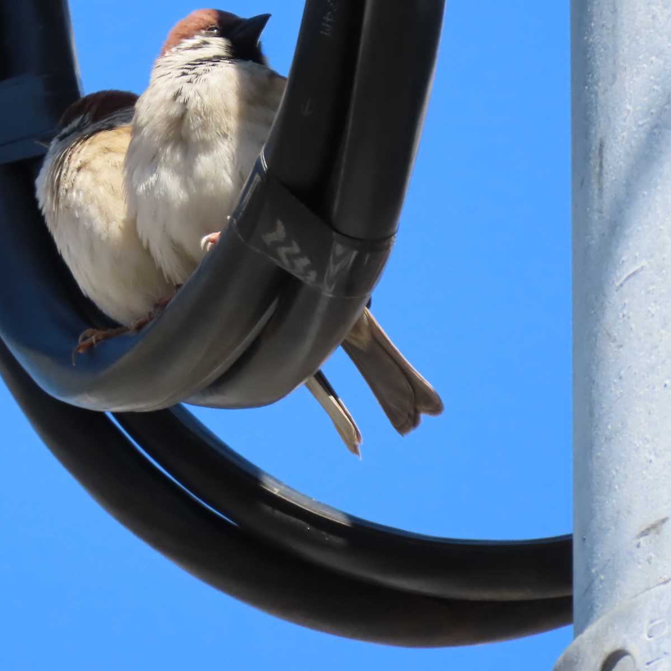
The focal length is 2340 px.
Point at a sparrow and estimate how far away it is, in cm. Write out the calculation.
Pixel: (214, 167)
Edges: (159, 57), (399, 431)
Size in the image = √((399 - 159)² + (431 - 57)²) = 444 px
Real size ≈ 13.0 cm
Distance = focal length × real size / size in the image = 2340 × 13.0 / 444 = 68.5 cm
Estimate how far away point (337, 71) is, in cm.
46.2
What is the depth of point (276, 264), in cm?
48.5
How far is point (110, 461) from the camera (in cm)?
61.5
